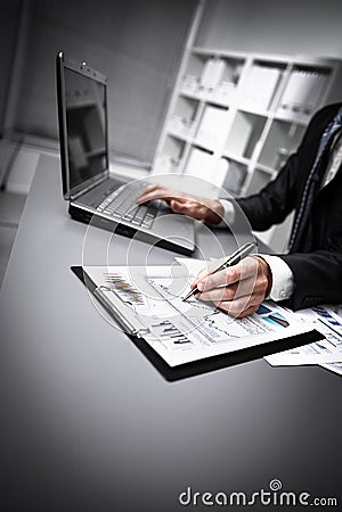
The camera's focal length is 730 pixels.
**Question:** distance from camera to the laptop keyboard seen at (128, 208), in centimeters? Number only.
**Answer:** 127.8

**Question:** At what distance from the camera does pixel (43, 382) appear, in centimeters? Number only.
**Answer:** 81.3

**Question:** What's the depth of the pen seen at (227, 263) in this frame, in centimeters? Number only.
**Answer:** 102.9

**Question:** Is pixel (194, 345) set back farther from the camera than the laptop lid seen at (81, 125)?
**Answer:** no

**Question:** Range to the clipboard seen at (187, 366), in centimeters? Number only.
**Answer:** 88.1

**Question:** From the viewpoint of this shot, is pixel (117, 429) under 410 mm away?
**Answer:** no

